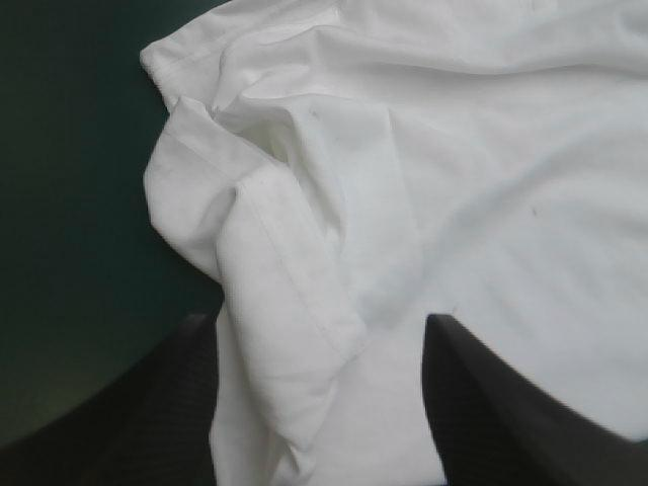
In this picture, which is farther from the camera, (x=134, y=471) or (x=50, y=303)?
(x=50, y=303)

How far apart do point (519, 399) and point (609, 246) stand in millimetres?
253

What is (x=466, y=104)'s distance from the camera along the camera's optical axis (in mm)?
312

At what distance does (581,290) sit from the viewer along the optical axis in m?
0.288

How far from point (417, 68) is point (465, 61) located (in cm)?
3.1

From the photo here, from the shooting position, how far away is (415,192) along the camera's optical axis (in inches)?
11.66

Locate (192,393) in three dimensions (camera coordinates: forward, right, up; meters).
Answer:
(0.098, -0.025, -0.034)

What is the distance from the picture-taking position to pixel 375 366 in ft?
0.880

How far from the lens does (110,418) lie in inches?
2.93

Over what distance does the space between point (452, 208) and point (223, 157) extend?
0.136 m

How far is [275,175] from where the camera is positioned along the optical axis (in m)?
0.277

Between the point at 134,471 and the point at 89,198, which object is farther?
the point at 89,198

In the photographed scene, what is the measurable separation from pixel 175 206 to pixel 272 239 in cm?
6.2

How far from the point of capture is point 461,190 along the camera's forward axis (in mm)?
298

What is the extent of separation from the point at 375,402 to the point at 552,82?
0.223 meters

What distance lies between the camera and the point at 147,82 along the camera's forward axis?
0.304 metres

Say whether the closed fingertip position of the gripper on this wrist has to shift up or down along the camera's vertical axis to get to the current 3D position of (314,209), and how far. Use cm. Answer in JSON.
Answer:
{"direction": "up", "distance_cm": 3.7}

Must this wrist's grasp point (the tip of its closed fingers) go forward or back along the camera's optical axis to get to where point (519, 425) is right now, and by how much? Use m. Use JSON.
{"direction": "back", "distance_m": 0.047}

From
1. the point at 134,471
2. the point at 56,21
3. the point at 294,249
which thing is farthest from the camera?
the point at 56,21

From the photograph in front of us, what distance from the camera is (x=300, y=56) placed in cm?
31.4

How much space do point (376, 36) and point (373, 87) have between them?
0.036 meters

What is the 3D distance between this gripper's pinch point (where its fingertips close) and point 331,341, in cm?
11.8

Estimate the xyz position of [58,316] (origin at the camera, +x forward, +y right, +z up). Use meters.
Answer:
(0.270, -0.139, -0.053)

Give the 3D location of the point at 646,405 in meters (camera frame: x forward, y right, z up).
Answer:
(0.274, 0.177, -0.102)

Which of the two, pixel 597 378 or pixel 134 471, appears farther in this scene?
pixel 597 378

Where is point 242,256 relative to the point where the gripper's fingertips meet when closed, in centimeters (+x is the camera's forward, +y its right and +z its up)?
(12.3, -3.9, 1.3)

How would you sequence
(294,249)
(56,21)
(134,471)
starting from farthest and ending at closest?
(56,21) > (294,249) > (134,471)
